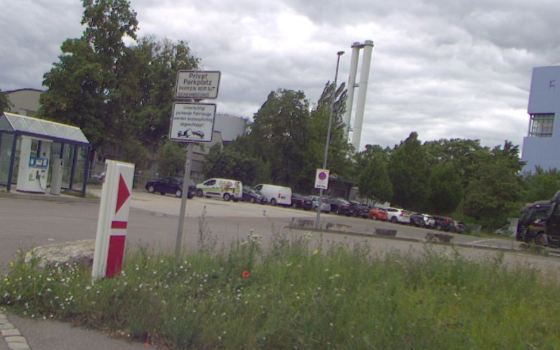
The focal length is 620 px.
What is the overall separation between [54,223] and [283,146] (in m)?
55.3

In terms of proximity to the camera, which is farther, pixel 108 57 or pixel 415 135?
pixel 415 135

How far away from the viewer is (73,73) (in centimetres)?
4306

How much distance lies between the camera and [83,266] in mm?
6657

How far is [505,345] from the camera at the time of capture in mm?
5310

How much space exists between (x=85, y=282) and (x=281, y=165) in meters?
65.8

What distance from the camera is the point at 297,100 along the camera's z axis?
71.3 meters

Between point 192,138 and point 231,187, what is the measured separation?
46071 mm

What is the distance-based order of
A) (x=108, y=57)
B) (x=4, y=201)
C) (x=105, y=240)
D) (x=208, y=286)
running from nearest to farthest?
1. (x=208, y=286)
2. (x=105, y=240)
3. (x=4, y=201)
4. (x=108, y=57)

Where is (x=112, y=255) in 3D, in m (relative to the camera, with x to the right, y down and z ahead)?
(-1.82, 0.84, 6.56)

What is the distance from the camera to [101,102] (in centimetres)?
4379

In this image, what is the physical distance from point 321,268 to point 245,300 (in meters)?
0.85

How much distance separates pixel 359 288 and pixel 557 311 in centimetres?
278

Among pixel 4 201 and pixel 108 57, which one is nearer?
pixel 4 201

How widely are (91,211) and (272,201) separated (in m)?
37.5

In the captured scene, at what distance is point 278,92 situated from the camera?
239 feet

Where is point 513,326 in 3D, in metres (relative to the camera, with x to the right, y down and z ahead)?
(2.17, 1.38, 6.23)

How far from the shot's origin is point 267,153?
2802 inches

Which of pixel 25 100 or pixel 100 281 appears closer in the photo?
pixel 100 281

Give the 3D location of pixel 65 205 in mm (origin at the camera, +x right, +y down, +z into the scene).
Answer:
(-9036, 1202, 25266)

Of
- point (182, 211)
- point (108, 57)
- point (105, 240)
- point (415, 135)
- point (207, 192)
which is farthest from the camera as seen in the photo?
point (415, 135)

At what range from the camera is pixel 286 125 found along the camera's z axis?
7209 cm

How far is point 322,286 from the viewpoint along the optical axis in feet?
18.0
